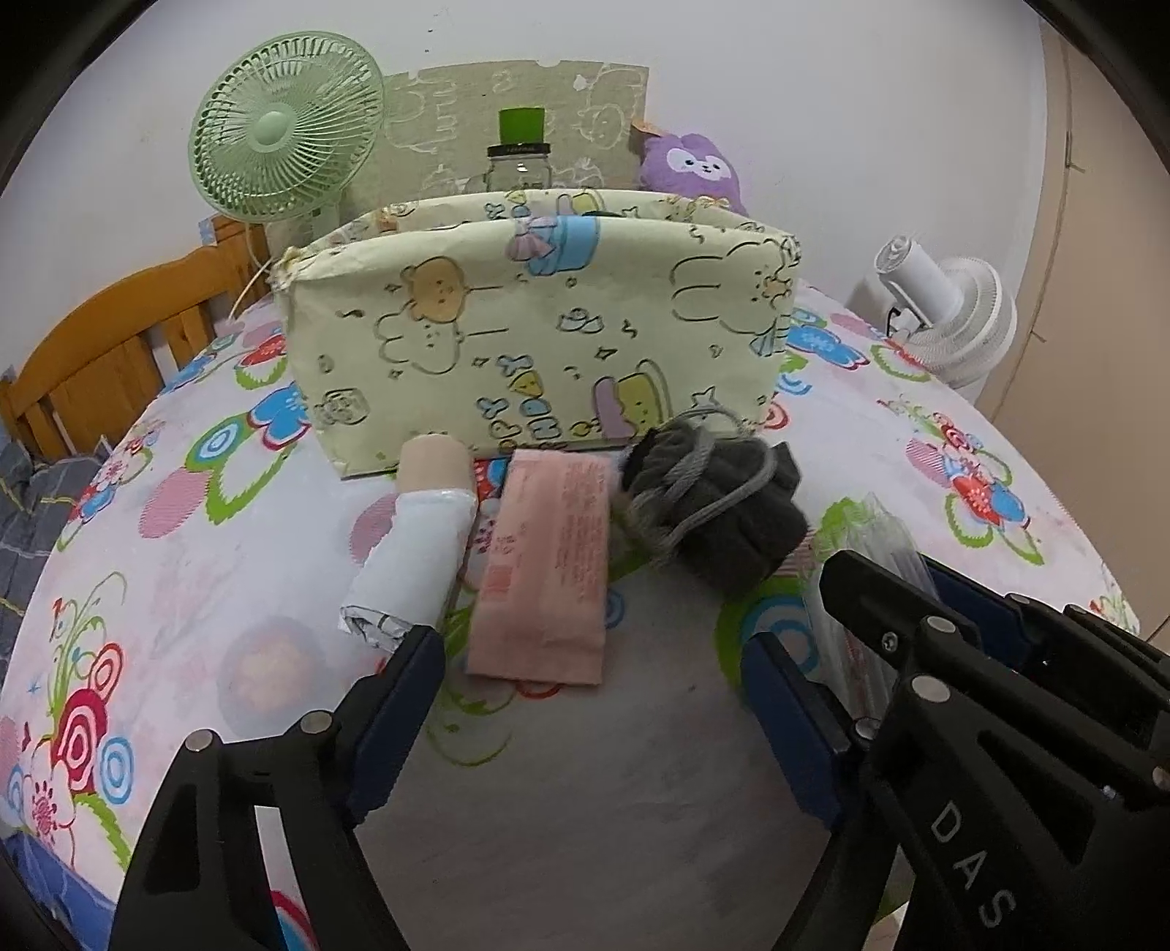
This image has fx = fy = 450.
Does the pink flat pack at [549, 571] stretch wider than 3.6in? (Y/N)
N
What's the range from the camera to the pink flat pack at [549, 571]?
13.6cm
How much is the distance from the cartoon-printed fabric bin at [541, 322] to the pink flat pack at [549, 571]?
8.3cm
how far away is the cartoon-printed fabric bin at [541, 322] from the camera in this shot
14.3cm
